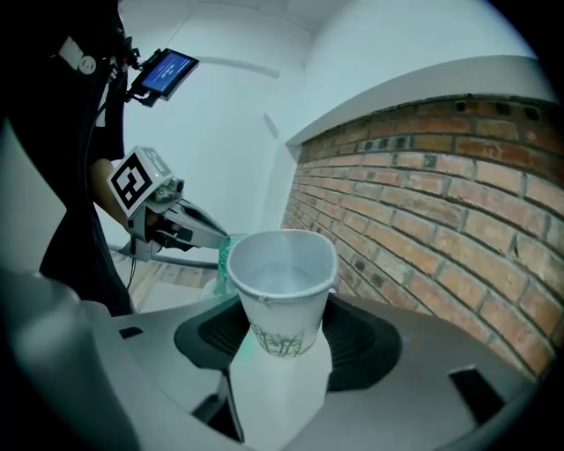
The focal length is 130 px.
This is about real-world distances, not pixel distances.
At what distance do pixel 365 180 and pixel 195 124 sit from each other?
134.2cm

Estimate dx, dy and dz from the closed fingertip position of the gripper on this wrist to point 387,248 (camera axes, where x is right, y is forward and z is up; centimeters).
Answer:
(29.4, 20.8, -0.8)

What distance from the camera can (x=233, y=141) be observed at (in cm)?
97.2

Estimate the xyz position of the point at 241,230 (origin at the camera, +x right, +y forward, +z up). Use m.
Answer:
(-0.406, 1.227, -0.034)

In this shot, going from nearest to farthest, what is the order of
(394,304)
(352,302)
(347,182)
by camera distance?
(352,302)
(394,304)
(347,182)

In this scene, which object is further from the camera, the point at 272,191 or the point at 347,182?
the point at 272,191

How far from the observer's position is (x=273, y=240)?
0.104 metres

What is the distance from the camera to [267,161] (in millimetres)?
1061

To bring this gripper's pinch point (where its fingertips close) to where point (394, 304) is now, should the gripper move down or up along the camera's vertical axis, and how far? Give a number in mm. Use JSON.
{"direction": "down", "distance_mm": 146}

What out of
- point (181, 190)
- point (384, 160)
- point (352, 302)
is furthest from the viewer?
point (384, 160)

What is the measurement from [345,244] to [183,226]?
1.586 ft

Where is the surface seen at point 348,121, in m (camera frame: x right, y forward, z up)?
(0.277, 0.452, 0.454)

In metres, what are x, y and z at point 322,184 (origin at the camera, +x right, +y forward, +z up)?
(0.206, 0.675, 0.224)

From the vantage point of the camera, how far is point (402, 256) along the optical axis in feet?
0.886

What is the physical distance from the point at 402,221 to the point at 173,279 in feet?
6.598

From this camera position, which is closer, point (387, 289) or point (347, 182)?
point (387, 289)

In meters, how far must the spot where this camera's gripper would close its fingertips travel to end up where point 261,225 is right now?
1.144

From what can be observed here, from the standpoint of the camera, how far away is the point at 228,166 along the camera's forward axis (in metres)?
1.041

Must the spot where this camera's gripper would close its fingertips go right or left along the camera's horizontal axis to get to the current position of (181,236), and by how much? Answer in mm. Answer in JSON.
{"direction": "left", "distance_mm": 130}

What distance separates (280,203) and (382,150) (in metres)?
0.892

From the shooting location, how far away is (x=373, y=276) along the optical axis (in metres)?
0.337

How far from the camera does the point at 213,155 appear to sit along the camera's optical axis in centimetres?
98.5

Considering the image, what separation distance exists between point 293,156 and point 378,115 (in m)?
0.761

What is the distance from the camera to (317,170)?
74.8 cm

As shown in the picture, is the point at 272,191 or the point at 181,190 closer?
the point at 181,190

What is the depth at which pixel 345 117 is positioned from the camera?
1.409 ft

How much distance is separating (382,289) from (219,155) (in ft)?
4.353
